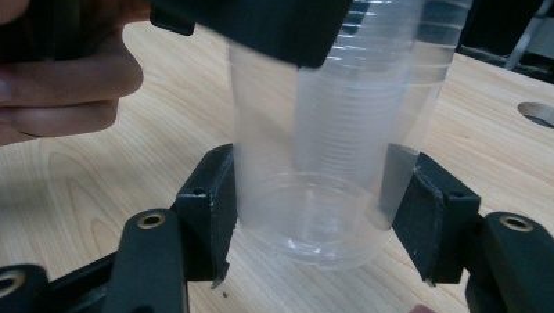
Operator: What is the depth value of the surface at (x=13, y=58), in centimeters? Reply in plain English.
Robot: Roughly 11.5 cm.
Operator: Check whether the distance from the camera to the surface at (x=274, y=244) is below 4 cm. Yes or no?
Robot: no
Operator: Give an estimate of the distance between the surface at (x=240, y=263) and the surface at (x=425, y=63). Measure in centimeters. Reply in plain English.
Robot: I'd say 15.5 cm.
Operator: The surface at (x=396, y=299): more than 10 cm from the lens or not? Yes or no?
Robot: yes
